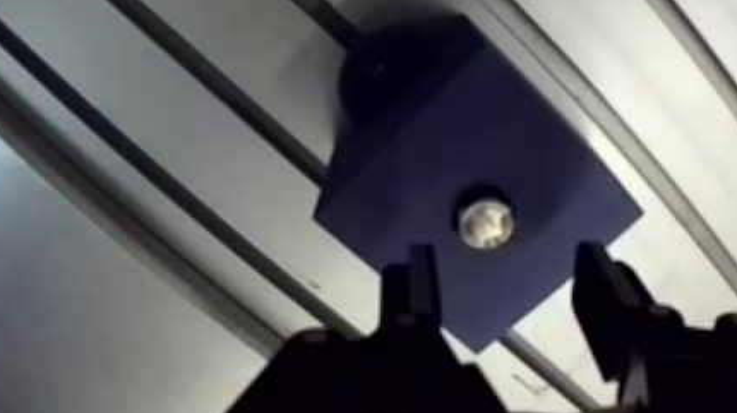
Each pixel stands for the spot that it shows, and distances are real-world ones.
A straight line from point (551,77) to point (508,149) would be 0.076 m long.
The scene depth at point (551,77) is 0.252 m.
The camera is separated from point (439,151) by 0.193 m.
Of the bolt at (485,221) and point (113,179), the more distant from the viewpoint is point (113,179).
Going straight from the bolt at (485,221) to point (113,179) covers 0.170 m.
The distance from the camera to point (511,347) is 0.308 m.
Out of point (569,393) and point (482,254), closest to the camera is point (482,254).
